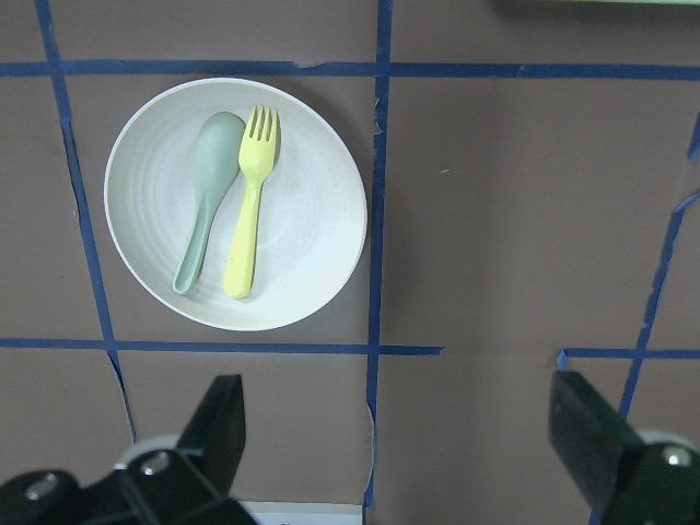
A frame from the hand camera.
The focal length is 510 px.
[request] Width of the plate please.
1. 34.2 cm 2. 60.0 cm 3. 19.6 cm 4. 105.0 cm
[reply] 3
